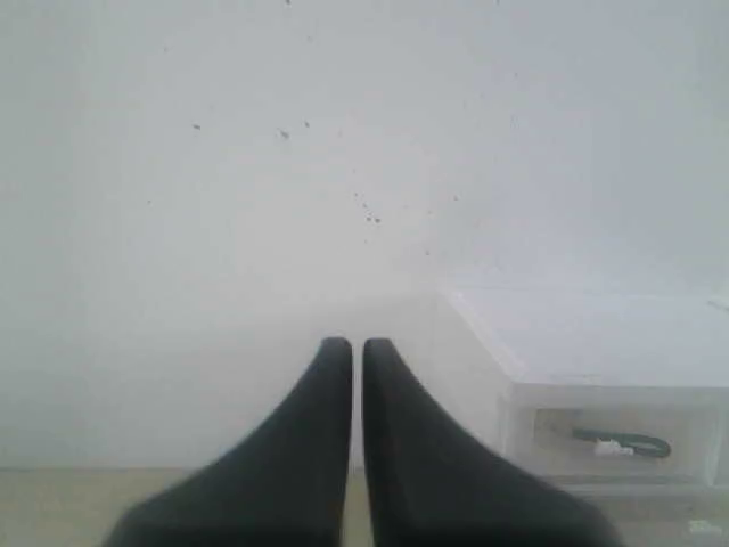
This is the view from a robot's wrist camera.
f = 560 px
I want to know how far pixel (x=714, y=122) is from the camera.
63.6 centimetres
Can you see the white wall?
yes
